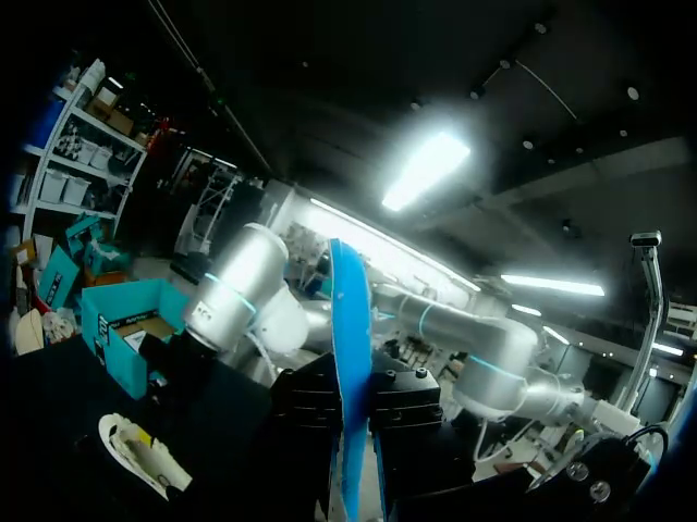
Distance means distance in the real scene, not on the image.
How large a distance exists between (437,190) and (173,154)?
5185 mm

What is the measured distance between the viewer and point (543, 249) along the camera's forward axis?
290.9 centimetres

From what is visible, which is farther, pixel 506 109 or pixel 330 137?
pixel 330 137

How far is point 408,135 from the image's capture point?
2503mm

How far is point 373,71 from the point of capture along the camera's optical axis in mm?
1727

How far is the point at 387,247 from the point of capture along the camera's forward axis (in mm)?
5327

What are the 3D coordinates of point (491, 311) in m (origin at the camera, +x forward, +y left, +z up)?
(5.286, -3.621, -1.149)

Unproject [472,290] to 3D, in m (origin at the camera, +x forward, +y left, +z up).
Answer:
(5.357, -2.989, -0.578)

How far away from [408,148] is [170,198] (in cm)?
443.3

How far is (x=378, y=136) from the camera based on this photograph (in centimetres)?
279.4

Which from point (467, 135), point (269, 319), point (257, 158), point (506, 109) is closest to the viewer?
point (269, 319)

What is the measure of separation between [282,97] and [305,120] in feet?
1.85

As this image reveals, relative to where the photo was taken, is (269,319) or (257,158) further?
(257,158)

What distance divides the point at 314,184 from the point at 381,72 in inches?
141.93

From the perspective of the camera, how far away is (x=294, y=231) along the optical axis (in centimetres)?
530.2

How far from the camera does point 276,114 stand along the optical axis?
10.120ft

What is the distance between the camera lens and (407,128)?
2401 millimetres

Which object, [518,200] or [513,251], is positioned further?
[513,251]

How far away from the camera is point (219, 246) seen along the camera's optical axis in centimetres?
166.8

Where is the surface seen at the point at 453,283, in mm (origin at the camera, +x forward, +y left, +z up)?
(5410, -2460, -374)

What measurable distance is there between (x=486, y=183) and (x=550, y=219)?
1082mm

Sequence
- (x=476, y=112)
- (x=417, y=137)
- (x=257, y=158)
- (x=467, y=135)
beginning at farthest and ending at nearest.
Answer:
(x=257, y=158)
(x=417, y=137)
(x=467, y=135)
(x=476, y=112)

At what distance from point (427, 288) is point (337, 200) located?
2.95m
